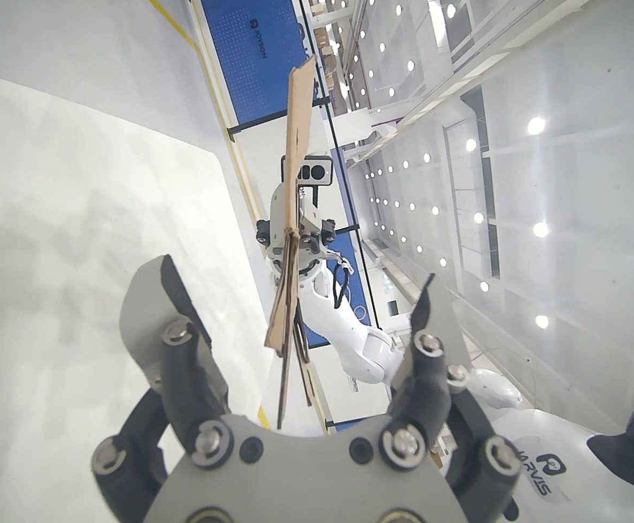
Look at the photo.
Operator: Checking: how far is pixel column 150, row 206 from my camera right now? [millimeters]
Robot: 358
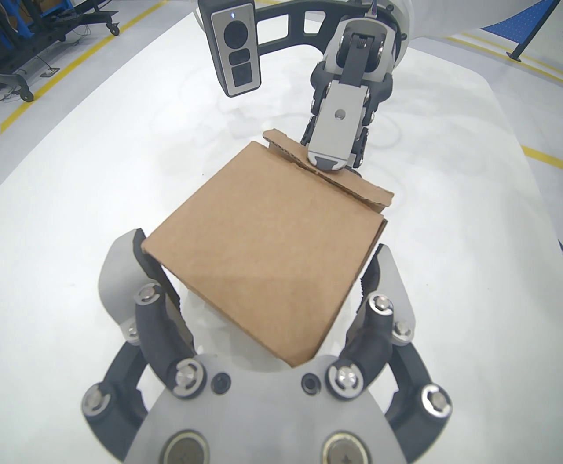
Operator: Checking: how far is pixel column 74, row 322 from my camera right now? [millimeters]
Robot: 141
